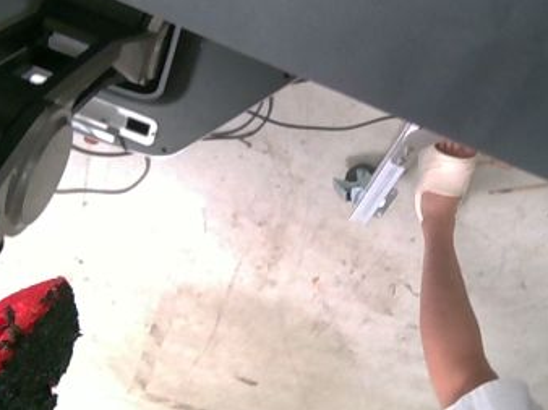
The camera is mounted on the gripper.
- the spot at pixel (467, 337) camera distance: 1.1m.
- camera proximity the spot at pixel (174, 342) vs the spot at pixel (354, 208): The spot at pixel (354, 208).
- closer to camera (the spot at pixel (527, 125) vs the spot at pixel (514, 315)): The spot at pixel (527, 125).
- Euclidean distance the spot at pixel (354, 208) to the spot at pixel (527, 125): 1.2m.
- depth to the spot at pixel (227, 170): 1.6m.
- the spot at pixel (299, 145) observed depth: 1.5m.
